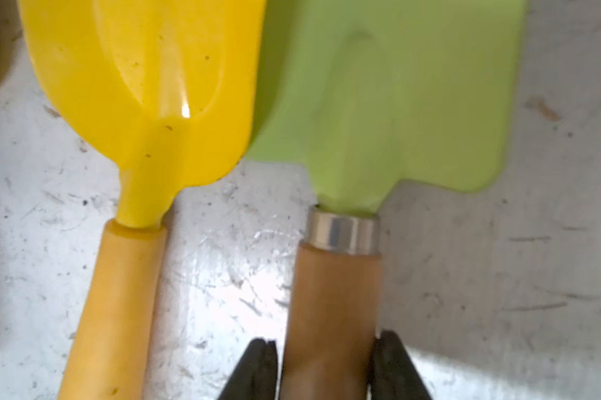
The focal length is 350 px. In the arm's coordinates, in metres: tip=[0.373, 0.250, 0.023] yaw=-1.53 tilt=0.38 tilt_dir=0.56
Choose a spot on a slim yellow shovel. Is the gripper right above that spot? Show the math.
Slim yellow shovel: at (142, 13)
Where the gripper would land: (318, 358)
Error right in the image ≈ -0.045 m
Error up in the image ≈ 0.085 m
Image right, in the arm's axes = (cos(yaw), sin(yaw)) = (cos(-1.53), sin(-1.53)) = (0.041, -0.999)
Image up, in the arm's axes = (-sin(yaw), cos(yaw)) = (0.999, 0.041)
Move = error right × image right + error up × image up = -0.045 × (0.041, -0.999) + 0.085 × (0.999, 0.041) = (0.083, 0.048) m
Target = tip + move = (0.373, 0.250) + (0.083, 0.048) = (0.456, 0.298) m
Distance to move = √(0.083² + 0.048²) = 0.096 m
Lined up (within 0.02 m)? 0.096 ≥ 0.02, so no
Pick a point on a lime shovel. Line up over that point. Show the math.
Lime shovel: at (398, 30)
Where the gripper would land: (318, 358)
Error right in the image ≈ 0.019 m
Error up in the image ≈ 0.079 m
Image right, in the arm's axes = (cos(yaw), sin(yaw)) = (cos(-1.53), sin(-1.53)) = (0.041, -0.999)
Image up, in the arm's axes = (-sin(yaw), cos(yaw)) = (0.999, 0.041)
Move = error right × image right + error up × image up = 0.019 × (0.041, -0.999) + 0.079 × (0.999, 0.041) = (0.080, -0.016) m
Target = tip + move = (0.373, 0.250) + (0.080, -0.016) = (0.453, 0.234) m
Distance to move = √(0.080² + (-0.016)²) = 0.082 m
Already lined up (within 0.02 m)? 0.082 ≥ 0.02, so no
